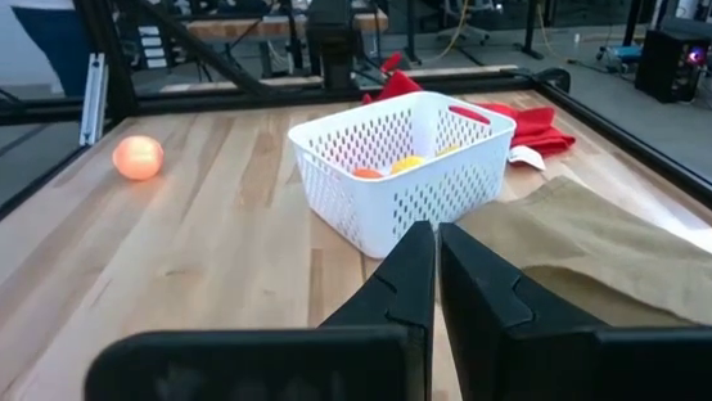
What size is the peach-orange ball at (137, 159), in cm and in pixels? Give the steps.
True span ≈ 5.2 cm
Opposite edges: (137, 136), (137, 180)
Apparent span = 180 - 136 = 44 px
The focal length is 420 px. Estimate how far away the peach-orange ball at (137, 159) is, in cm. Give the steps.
Distance from the camera = focal length * true span / apparent span = 420 * 5.2 / 44 = 49.6 cm
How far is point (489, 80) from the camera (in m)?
0.813
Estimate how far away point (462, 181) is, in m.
0.384
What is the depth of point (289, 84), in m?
0.789
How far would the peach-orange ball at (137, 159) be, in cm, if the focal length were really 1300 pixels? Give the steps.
Distance from the camera = focal length * true span / apparent span = 1300 * 5.2 / 44 = 153.6 cm
